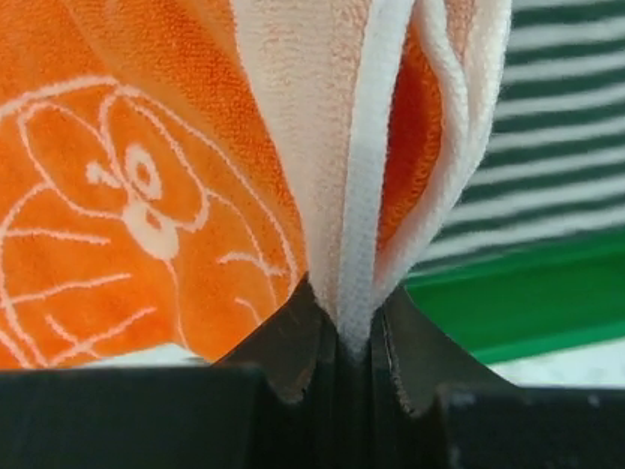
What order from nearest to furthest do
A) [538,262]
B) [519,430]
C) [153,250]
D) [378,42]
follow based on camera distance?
[519,430]
[378,42]
[153,250]
[538,262]

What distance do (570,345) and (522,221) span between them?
6.5cm

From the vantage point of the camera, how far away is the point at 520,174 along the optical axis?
0.940 feet

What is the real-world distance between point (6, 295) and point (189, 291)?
0.316 ft

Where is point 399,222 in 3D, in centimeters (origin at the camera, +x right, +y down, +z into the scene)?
(1.6, -0.2, 10.9)

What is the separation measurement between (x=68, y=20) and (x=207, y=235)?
0.087m

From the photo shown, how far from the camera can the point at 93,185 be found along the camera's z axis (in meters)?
0.242

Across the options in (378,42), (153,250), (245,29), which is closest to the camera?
(378,42)

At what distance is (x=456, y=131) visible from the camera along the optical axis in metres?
0.105

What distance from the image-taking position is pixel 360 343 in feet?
0.325

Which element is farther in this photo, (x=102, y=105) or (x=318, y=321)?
(x=102, y=105)

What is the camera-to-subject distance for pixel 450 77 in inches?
3.94

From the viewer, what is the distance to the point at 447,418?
0.035m

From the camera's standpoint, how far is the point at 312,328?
0.096 m

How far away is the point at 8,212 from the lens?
0.260 m

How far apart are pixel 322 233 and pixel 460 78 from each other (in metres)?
0.037

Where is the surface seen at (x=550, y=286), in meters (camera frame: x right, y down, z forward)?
(0.123, 0.027, 0.298)

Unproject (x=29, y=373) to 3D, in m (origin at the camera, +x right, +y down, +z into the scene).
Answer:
(-0.016, 0.008, 0.036)

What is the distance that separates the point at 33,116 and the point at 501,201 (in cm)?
21.2

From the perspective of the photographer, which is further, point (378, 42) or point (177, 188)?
point (177, 188)

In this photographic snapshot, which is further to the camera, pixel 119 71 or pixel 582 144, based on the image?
pixel 582 144

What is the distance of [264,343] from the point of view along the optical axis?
0.090m

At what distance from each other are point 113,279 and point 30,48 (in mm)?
102
